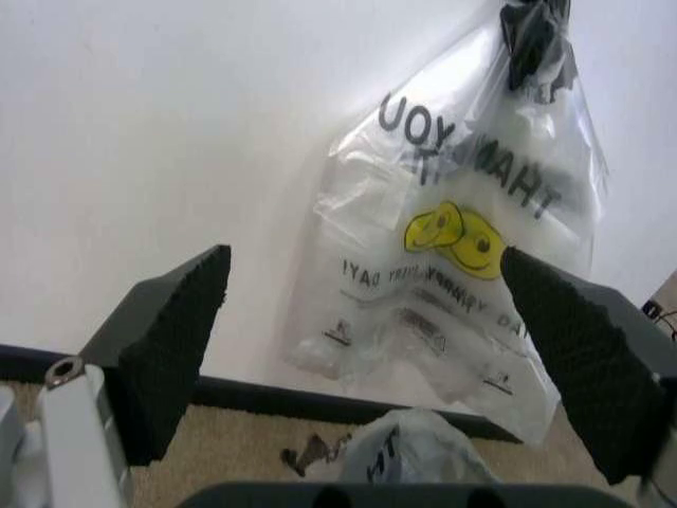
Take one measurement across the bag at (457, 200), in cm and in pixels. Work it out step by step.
Actual size ≈ 29.9 cm
Edge pixels: (328, 170), (593, 232)
Apparent size = sqrt((593 - 328)^2 + (232 - 170)^2) = 272 px
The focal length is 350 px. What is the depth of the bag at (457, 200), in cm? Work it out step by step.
Distance = focal length * actual size / apparent size = 350 * 29.9 / 272 = 38.5 cm
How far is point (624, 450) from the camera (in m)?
0.08
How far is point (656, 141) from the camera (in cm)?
46.7
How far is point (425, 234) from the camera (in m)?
0.43
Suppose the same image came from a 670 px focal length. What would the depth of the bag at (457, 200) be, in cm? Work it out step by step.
Distance = focal length * actual size / apparent size = 670 * 29.9 / 272 = 73.7 cm
